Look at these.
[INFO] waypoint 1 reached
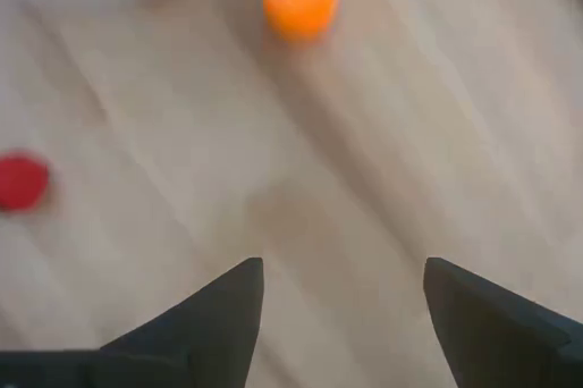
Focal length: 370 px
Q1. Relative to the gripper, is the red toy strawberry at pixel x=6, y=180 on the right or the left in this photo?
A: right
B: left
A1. B: left

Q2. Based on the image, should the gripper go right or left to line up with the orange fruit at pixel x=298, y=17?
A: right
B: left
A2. B: left

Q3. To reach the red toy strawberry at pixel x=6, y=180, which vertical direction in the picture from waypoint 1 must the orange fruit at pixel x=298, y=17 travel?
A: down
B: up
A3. A: down

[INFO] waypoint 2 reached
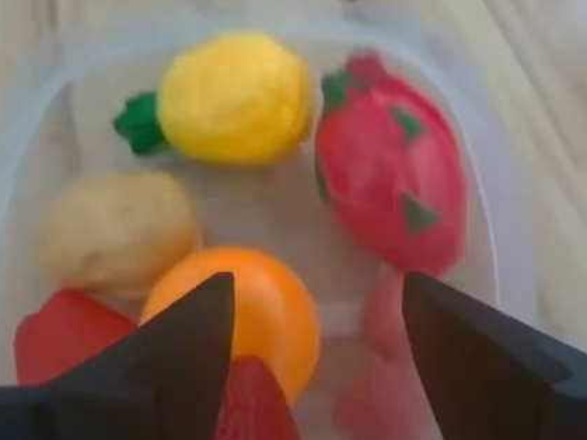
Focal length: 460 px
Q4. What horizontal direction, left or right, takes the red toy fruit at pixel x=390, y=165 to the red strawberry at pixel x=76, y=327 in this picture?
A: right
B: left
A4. B: left

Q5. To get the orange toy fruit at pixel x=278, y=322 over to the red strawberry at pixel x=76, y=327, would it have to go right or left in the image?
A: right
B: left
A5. B: left

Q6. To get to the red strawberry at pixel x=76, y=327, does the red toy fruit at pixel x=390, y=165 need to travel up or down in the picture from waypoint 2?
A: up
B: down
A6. B: down

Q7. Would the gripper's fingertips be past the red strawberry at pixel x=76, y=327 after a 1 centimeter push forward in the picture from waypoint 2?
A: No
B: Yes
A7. A: No

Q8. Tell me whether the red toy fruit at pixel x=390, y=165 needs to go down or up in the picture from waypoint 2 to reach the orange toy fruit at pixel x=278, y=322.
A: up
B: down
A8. B: down

